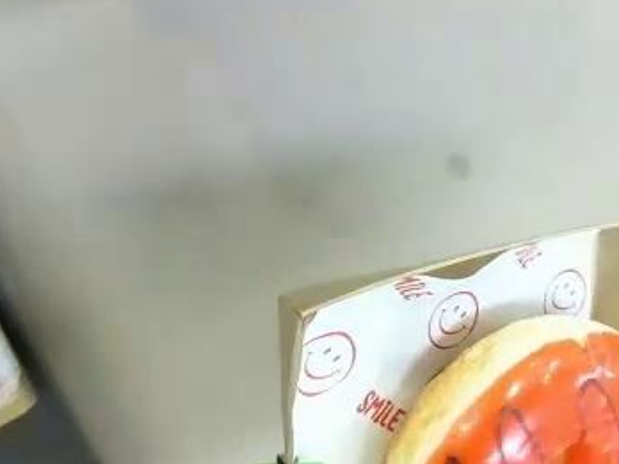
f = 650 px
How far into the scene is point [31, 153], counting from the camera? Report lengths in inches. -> 12.4 in.
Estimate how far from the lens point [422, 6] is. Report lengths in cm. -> 34.2 cm.
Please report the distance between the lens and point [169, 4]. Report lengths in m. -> 0.318 m.
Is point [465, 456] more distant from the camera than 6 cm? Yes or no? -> Yes.
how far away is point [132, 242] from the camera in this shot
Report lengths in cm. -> 33.4 cm.
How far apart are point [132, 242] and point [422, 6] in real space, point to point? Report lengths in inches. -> 8.1 in.
